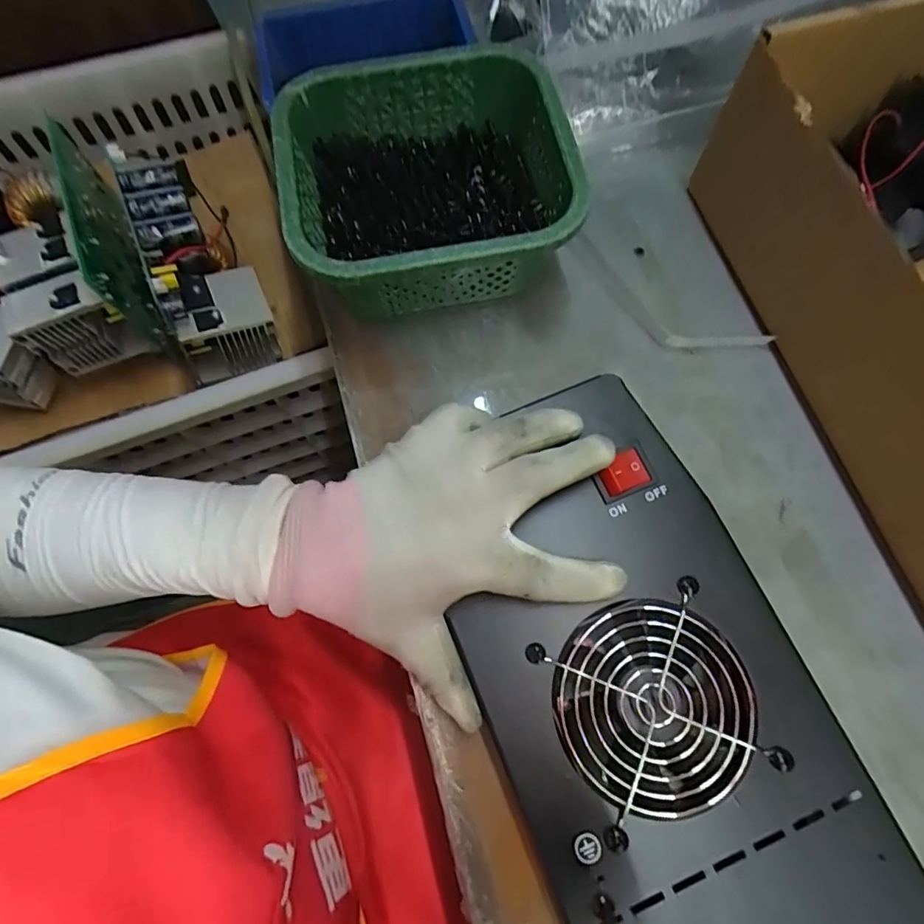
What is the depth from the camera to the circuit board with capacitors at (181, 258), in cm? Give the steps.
Opposite edges: (118, 153), (216, 382)
Physical span across the view ≈ 20.5 cm
Span in pixels = √((216 − 118)² + (382 − 153)²) = 249 px
Focal length ≈ 520 px
Distance from the camera = focal length × physical span ÷ span in pixels = 520 × 20.5 ÷ 249 = 42.8 cm
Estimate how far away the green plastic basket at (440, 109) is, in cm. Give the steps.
Opposite edges: (277, 181), (587, 181)
Physical span across the view ≈ 19.6 cm
Span in pixels = 587 − 277 = 310 px
Distance from the camera = focal length × physical span ÷ span in pixels = 520 × 19.6 ÷ 310 = 32.9 cm
